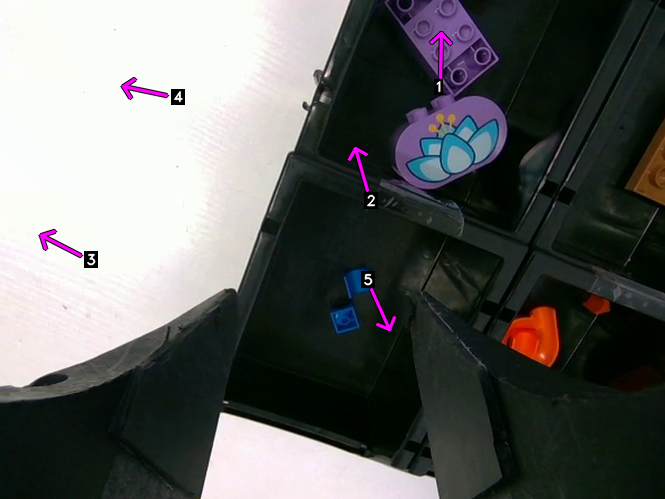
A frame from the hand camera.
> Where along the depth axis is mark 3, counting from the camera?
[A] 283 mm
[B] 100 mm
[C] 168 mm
A
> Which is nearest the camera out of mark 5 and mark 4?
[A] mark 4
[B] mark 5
A
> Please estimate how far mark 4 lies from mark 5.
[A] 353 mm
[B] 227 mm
B
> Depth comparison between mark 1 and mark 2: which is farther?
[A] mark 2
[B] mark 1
A
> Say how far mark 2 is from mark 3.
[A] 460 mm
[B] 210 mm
B
